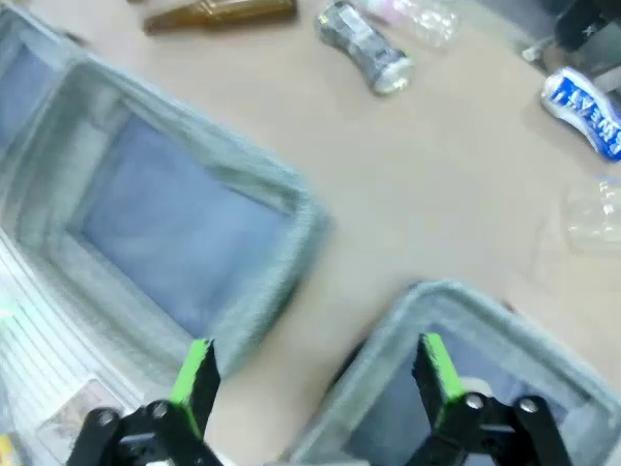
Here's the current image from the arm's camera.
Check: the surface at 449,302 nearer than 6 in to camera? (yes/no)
No

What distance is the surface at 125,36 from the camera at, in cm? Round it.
That's 43 cm.

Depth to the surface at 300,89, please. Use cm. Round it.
The depth is 40 cm.

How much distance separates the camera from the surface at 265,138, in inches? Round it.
Roughly 15 in from the viewpoint.

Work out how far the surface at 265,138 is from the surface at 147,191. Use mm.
Around 144 mm.

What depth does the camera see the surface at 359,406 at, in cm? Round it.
Estimated at 33 cm.

